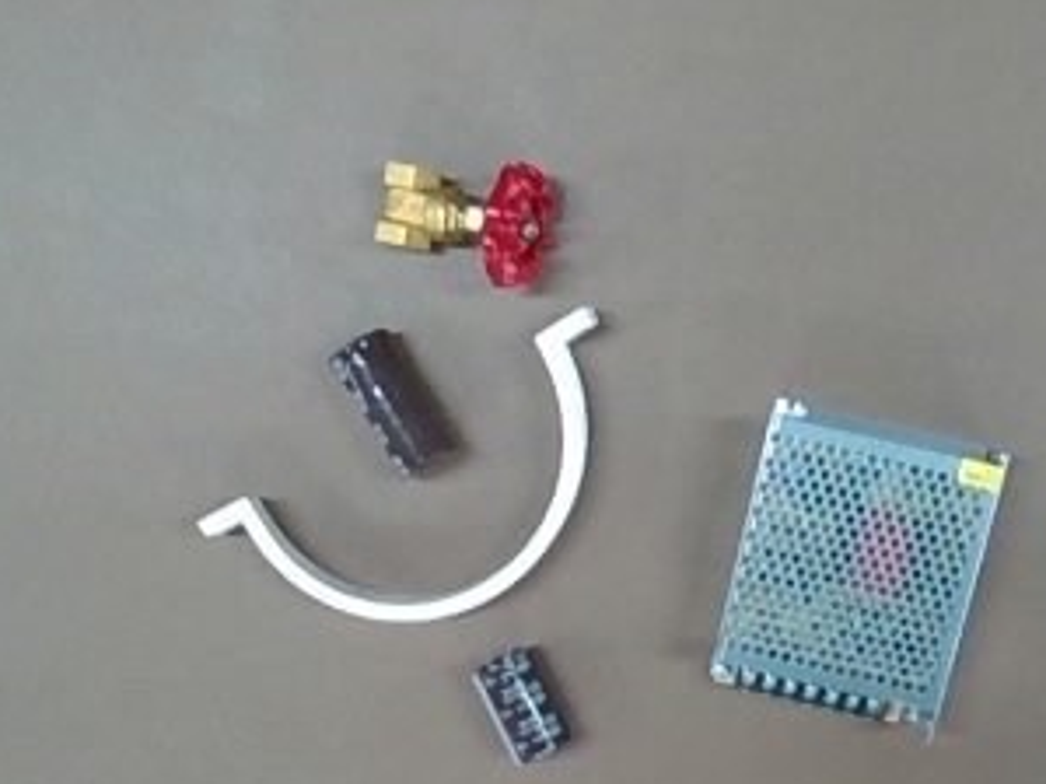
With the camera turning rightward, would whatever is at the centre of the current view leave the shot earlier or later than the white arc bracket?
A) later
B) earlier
A)
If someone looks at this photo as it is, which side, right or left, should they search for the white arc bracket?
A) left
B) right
A)
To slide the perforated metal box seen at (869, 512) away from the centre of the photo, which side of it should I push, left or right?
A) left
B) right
A)
